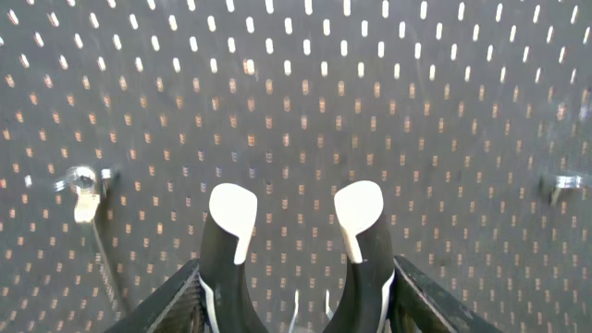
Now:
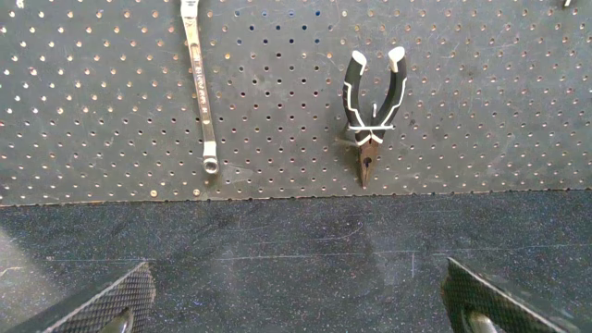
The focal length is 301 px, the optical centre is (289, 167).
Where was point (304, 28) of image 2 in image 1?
hidden
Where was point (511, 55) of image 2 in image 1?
[491, 250]
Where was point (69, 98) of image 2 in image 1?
out of view
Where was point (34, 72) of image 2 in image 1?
out of view
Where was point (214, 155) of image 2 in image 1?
out of view
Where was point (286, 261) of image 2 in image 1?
out of view
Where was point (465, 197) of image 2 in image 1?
out of view
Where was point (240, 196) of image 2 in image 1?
out of view
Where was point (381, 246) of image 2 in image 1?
out of view
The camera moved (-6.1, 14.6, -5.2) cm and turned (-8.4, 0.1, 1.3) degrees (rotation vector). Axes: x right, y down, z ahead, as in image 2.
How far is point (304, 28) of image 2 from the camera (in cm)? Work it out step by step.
Match in image 1: hidden, so can't triangulate
Estimated depth: about 29.4 cm
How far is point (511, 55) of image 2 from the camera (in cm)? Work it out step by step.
Match in image 1: (491, 250)
Lens distortion: small
Without the rotation = (491, 250) rotated by (8.4, -0.1, -1.3) degrees = (486, 200)
Shift in y = 200 - 55 = 145 px
Pixels from centre = 200 - 167 = 33 px
Depth = (focal length * move down - pixels from centre * move ahead) / shift = (301 * 14.6 - 33 * (-5.2)) / 145 = (4394.6 - (-171.6)) / 145 = 4566.2 / 145 = 31.5 cm
